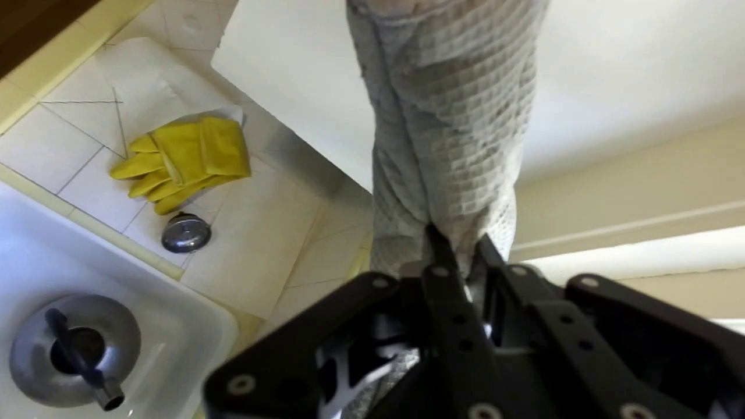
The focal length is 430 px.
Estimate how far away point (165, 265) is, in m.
0.740
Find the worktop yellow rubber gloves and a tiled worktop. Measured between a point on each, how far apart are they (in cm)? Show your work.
Worktop yellow rubber gloves: at (201, 154), depth ~ 77.4 cm
Tiled worktop: at (41, 140), depth ~ 67.0 cm
Gap across the image ~ 21.0 cm
Depth gap = 77.4 - 67.0 = 10.4 cm
Distance = sqrt(gap across the image**2 + depth gap**2) = sqrt(21.0**2 + 10.4**2) = 23.4 cm
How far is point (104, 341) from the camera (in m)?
0.713
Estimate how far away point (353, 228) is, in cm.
73.7
